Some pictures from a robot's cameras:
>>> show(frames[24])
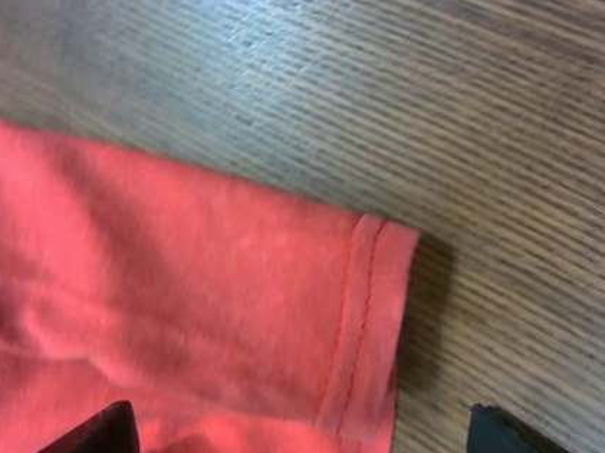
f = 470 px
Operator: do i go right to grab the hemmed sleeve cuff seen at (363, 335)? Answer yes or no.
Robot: Yes
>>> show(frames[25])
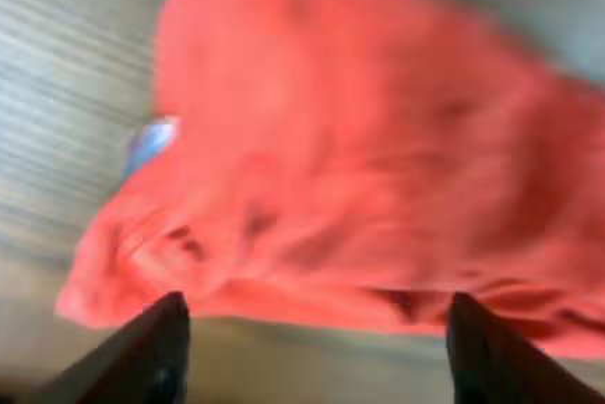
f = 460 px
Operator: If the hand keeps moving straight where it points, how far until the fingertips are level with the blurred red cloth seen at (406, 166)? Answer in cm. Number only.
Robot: 10.0
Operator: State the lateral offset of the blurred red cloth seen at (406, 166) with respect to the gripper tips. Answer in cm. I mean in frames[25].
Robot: right: 3.6
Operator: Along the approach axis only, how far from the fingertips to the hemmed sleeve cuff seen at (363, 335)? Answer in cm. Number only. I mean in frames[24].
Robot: 2.7
